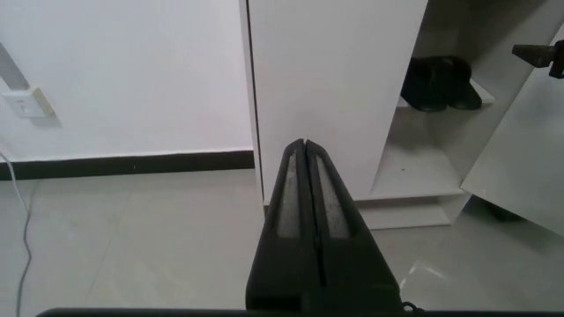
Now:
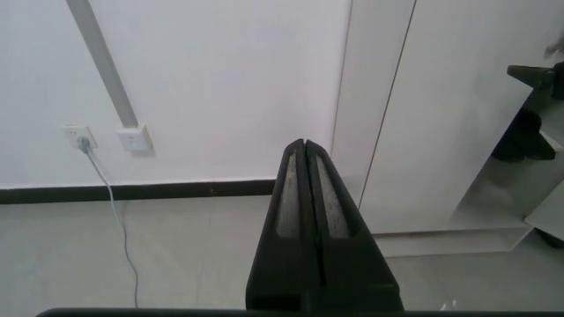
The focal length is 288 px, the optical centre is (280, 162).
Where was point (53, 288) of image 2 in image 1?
out of view
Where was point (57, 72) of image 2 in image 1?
out of view
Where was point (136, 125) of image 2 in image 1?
[26, 87]
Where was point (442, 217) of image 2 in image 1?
[365, 182]
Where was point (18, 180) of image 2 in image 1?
out of view
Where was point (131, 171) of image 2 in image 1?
[36, 144]
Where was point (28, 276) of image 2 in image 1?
out of view
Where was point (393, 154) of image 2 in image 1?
[275, 95]
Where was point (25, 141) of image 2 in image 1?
out of view
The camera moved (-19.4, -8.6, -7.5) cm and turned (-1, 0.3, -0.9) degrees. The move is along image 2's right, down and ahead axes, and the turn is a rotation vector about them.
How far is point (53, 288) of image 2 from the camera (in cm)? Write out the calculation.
Same point in image 1: out of view, so can't triangulate
Estimated depth: about 65.2 cm
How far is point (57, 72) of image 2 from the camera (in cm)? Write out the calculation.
Same point in image 1: out of view, so can't triangulate
Estimated depth: about 57.3 cm
